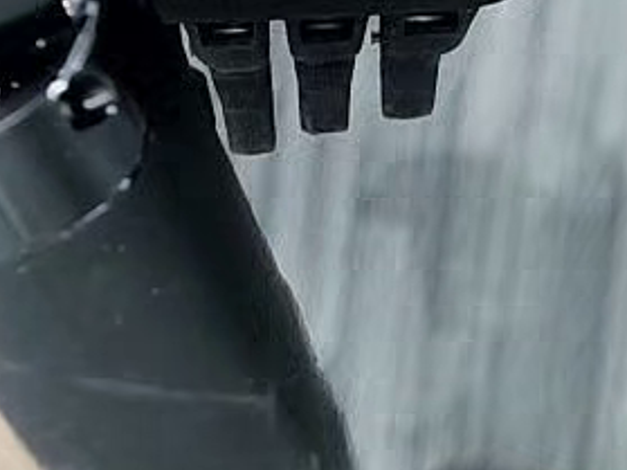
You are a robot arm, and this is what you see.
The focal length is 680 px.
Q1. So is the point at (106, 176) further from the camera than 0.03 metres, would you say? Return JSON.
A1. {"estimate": true}

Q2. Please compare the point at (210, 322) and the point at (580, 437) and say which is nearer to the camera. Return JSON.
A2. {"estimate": "point at (210, 322)"}

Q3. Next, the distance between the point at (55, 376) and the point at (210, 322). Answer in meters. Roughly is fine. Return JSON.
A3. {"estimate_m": 0.02}

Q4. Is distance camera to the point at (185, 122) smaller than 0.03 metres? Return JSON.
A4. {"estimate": false}

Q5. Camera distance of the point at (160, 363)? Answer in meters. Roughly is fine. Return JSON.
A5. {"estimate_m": 0.08}

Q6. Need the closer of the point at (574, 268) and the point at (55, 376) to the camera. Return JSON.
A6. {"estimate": "point at (55, 376)"}

